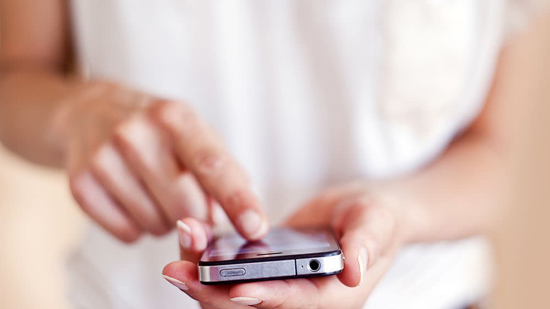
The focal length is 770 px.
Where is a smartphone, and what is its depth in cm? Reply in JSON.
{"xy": [271, 257], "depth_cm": 30.9}
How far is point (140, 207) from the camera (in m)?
0.382
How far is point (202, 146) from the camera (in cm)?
37.3
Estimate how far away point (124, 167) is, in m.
0.381
